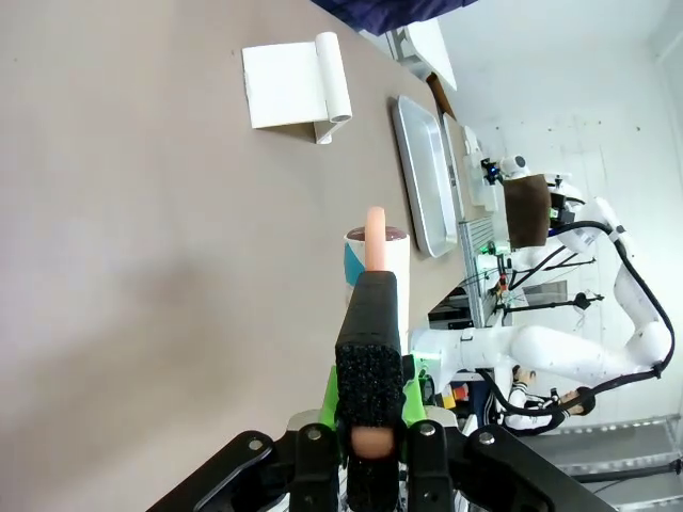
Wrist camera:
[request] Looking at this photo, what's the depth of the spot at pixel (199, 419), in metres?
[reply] 0.300 metres
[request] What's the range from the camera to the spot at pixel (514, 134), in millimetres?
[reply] 3403 millimetres
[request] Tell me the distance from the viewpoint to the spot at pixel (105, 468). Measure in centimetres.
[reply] 21.5 centimetres
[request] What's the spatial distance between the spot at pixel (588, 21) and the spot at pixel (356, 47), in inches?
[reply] 126.4 inches
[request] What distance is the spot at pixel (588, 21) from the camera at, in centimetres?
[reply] 241.7 centimetres
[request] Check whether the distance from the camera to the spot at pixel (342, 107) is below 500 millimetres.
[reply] Yep
